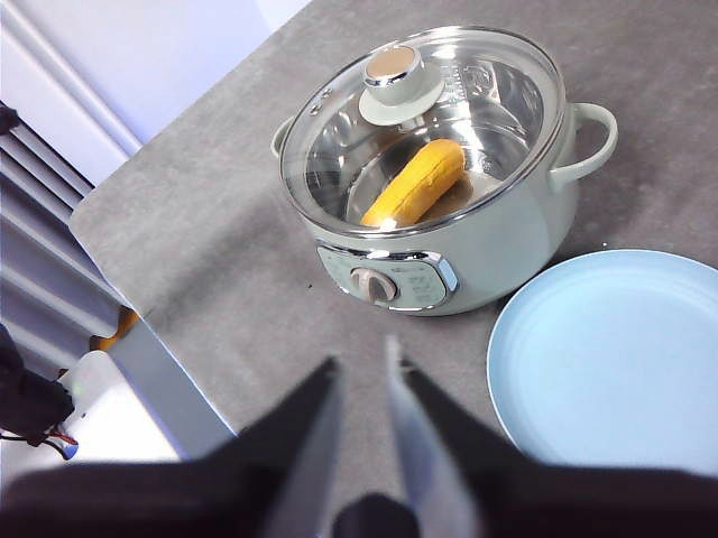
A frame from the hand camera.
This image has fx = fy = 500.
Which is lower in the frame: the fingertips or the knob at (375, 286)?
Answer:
The fingertips
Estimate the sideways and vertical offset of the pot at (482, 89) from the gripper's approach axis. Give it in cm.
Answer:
Right: 10.8cm, then up: 5.7cm
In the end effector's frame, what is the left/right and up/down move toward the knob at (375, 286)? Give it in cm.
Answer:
Right: 0.6cm, then down: 8.7cm
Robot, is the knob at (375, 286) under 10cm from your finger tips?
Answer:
Nope
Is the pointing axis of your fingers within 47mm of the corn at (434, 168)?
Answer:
Nope
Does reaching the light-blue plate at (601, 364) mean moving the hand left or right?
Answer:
Right
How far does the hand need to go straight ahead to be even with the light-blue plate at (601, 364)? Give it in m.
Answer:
About 0.216m
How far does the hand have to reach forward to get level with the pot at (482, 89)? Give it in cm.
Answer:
About 38.3cm
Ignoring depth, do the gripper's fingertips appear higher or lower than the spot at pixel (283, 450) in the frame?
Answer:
Higher
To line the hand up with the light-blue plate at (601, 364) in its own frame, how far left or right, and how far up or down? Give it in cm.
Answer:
Right: 17.8cm, then down: 13.6cm
